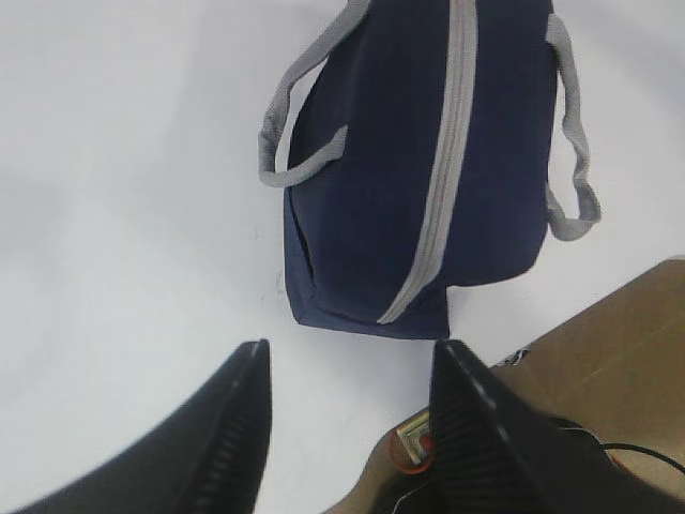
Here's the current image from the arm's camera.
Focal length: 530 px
sideways offset of the grey webbing handle @ (282, 96) from fingertips - 0.049 m to the left
the bag @ (417, 195) left-right relation to gripper - right
left/right shift for the zipper @ (460, 70) - 0.060 m to the right
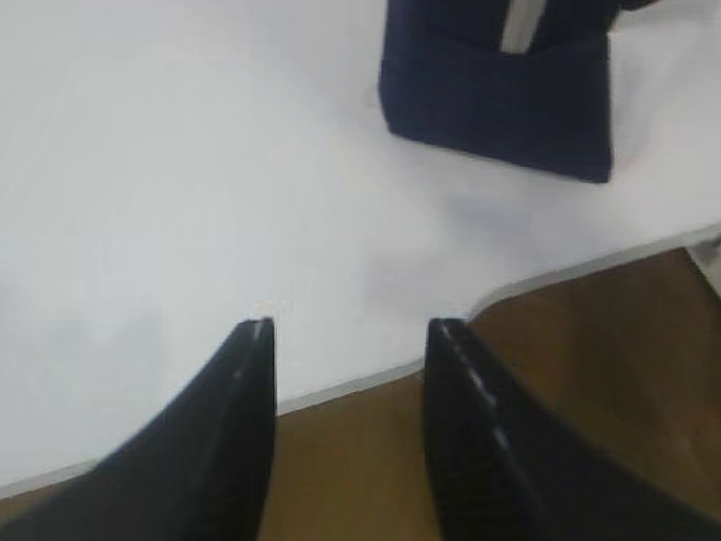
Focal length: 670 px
sideways offset of the navy cloth @ (530, 107) from fingertips - 0.100 m to the right
